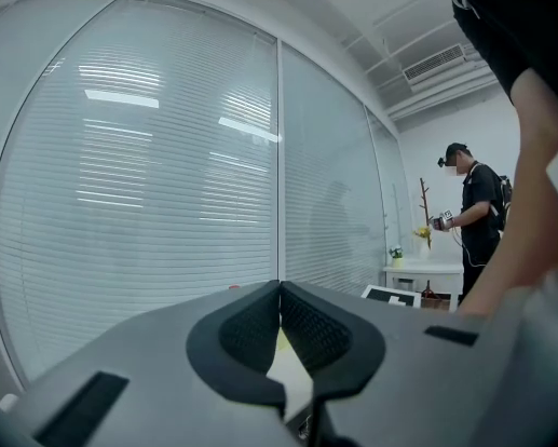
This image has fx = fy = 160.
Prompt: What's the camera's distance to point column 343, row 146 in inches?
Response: 41.4 inches

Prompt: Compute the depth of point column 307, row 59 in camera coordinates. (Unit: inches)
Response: 36.1 inches

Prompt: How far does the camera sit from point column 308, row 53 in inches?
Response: 36.1 inches

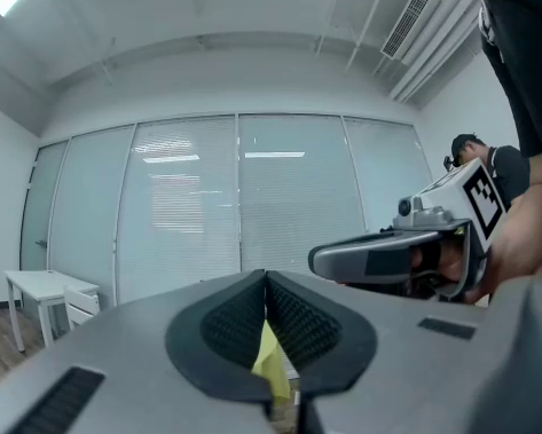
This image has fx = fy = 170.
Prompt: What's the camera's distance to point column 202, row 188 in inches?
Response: 56.0 inches

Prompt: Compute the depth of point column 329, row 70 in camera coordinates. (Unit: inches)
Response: 66.5 inches

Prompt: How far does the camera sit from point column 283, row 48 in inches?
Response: 65.3 inches

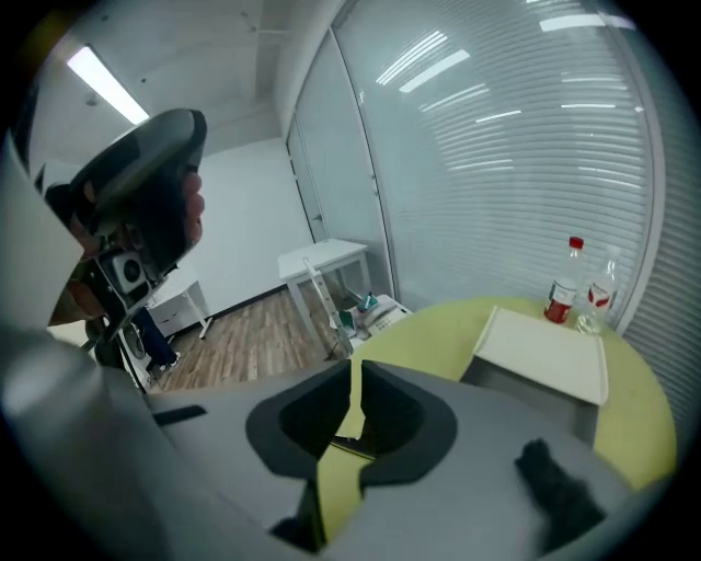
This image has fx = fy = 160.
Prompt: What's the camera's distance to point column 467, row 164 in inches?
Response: 17.7 inches

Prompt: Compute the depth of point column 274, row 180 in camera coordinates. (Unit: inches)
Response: 92.3 inches

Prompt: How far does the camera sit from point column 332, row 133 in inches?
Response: 40.7 inches

